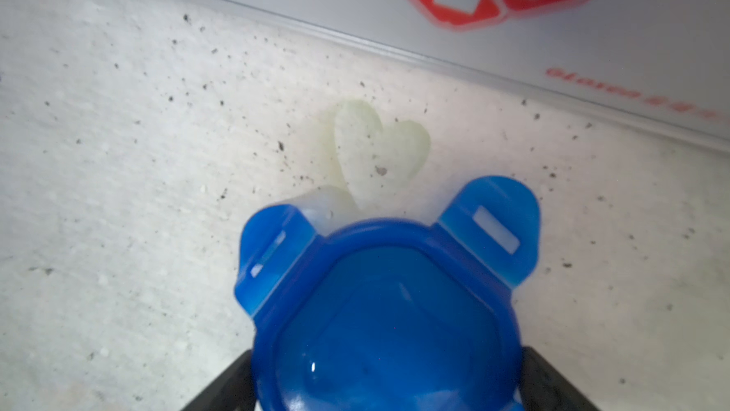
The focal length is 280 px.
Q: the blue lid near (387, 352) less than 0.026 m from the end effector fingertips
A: Yes.
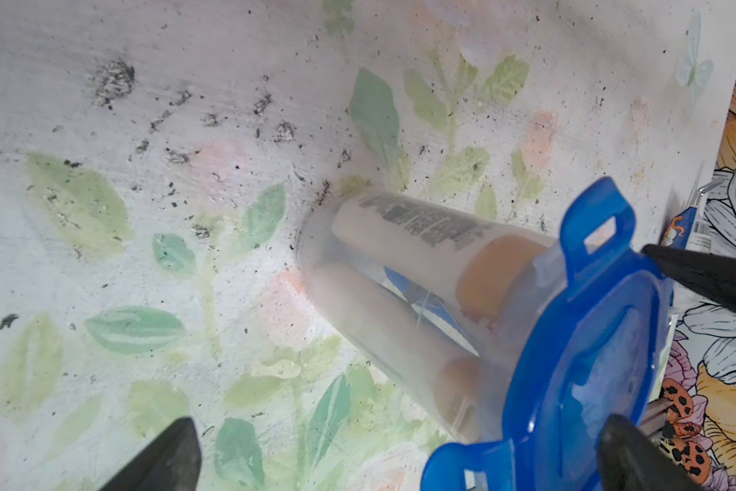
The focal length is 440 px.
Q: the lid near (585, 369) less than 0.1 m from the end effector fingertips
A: Yes.
